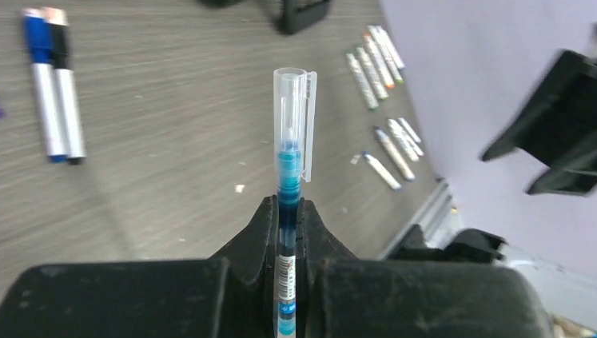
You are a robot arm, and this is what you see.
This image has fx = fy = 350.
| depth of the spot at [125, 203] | 27.4 centimetres |
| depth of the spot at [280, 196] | 13.8 centimetres |
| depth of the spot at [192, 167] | 32.4 centimetres |
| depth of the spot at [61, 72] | 24.5 centimetres |
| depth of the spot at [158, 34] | 32.1 centimetres |
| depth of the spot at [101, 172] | 26.4 centimetres |
